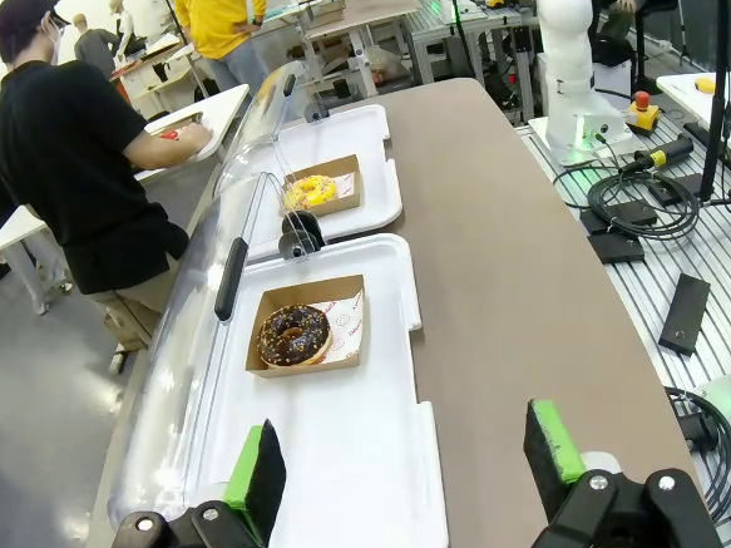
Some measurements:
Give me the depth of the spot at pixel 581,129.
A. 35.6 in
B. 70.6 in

A

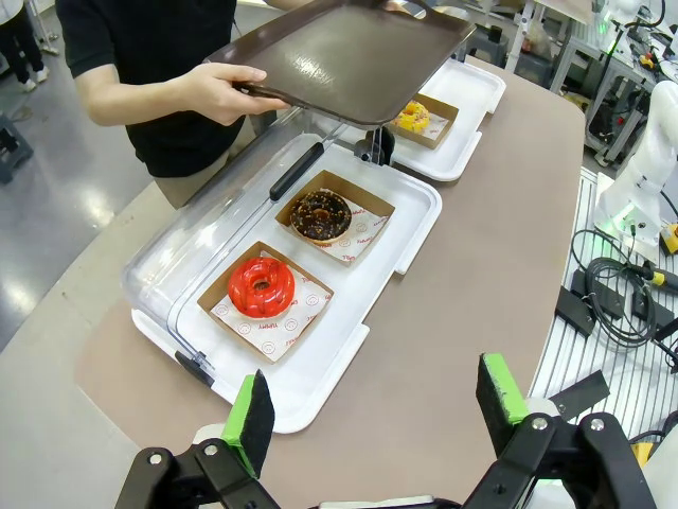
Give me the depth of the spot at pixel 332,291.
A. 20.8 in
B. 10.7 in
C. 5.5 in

A

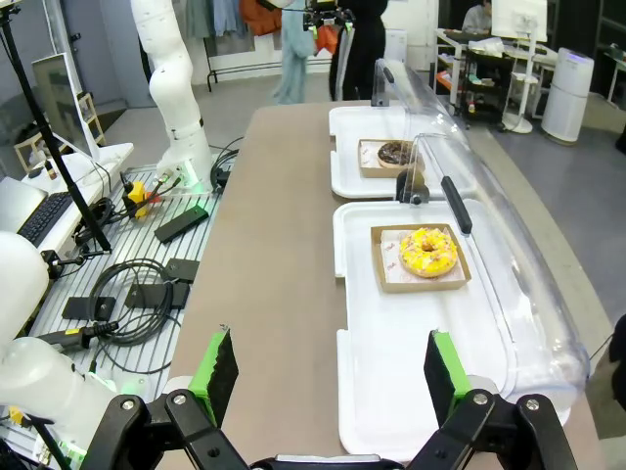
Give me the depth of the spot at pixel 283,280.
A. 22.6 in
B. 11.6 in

A

